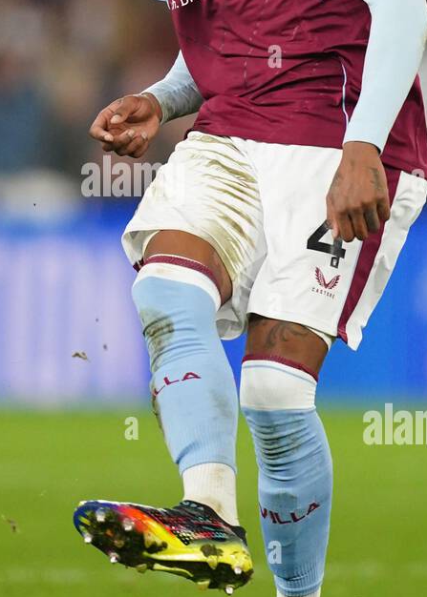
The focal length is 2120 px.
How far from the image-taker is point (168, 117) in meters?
5.41

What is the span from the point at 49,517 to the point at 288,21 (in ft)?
14.6

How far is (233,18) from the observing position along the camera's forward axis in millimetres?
4970

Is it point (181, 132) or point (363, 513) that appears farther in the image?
point (181, 132)

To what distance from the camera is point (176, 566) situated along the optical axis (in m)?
4.17

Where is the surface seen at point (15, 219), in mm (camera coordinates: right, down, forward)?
(-1208, -481, 12892)

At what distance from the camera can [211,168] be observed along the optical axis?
4914mm

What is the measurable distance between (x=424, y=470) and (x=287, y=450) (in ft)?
20.5

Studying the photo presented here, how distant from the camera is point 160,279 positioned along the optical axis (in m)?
4.72

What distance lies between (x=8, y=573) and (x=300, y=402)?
10.0 feet

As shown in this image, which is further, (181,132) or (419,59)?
(181,132)

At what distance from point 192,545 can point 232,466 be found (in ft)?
1.41

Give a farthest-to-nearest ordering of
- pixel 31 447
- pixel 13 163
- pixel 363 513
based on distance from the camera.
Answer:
pixel 13 163, pixel 31 447, pixel 363 513

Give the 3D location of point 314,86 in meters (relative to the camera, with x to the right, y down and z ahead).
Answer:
(0.23, -0.49, 4.90)

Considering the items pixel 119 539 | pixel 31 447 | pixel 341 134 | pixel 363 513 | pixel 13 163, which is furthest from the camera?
pixel 13 163

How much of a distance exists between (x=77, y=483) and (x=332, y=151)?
4936mm

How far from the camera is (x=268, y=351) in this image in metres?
4.75

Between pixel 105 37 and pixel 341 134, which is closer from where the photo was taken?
pixel 341 134

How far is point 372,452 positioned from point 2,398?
97.8 inches

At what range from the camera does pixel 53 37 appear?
1445 cm

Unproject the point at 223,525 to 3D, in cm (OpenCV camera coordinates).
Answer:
(2, 47, 435)

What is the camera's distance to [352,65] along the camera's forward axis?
4.88m

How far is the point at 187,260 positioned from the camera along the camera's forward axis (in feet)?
15.5
